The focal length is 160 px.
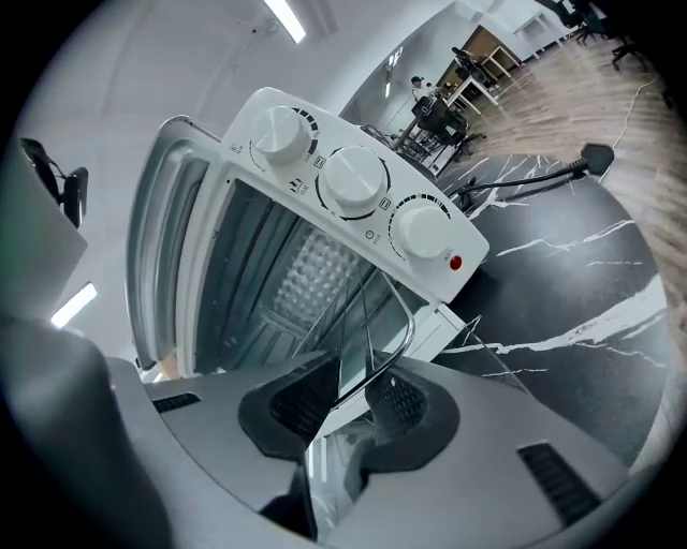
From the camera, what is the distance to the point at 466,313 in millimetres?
139

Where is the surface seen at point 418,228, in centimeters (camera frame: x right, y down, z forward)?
(4.4, -2.9, 9.9)

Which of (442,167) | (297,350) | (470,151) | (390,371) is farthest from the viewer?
(442,167)

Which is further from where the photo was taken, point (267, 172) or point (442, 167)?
point (442, 167)

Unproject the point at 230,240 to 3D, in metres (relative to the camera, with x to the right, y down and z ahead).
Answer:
(-0.127, -0.035, 0.148)

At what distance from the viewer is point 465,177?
0.268 metres

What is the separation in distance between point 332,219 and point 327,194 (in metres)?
0.018

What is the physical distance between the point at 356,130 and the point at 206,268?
0.603 feet

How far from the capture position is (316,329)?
17.11 inches

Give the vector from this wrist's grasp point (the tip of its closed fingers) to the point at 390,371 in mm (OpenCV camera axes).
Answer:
(28, 0, -29)

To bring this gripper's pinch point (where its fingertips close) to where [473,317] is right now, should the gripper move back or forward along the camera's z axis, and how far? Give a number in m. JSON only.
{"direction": "forward", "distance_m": 0.022}

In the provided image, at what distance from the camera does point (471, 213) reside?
0.204m

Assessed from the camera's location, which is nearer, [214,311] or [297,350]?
[214,311]

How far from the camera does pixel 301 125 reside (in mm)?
80

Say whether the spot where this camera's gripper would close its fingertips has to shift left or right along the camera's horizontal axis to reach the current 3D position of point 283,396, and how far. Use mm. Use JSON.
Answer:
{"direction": "left", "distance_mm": 23}

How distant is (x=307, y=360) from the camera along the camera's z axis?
0.087 metres

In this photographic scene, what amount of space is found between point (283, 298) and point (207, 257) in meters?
0.287

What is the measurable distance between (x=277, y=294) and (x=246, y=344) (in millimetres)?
145

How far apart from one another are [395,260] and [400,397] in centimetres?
9.1

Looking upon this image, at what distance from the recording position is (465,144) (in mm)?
1889

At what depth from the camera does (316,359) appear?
90 millimetres

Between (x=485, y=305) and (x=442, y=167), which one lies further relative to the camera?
(x=442, y=167)

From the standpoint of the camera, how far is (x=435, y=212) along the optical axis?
97 millimetres

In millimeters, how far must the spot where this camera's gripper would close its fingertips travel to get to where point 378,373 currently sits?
32

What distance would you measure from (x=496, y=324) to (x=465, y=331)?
0.030 metres

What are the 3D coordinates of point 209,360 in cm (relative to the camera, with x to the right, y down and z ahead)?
(-24.9, 15.5, 21.4)

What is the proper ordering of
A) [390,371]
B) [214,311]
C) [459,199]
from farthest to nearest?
[459,199] > [214,311] > [390,371]
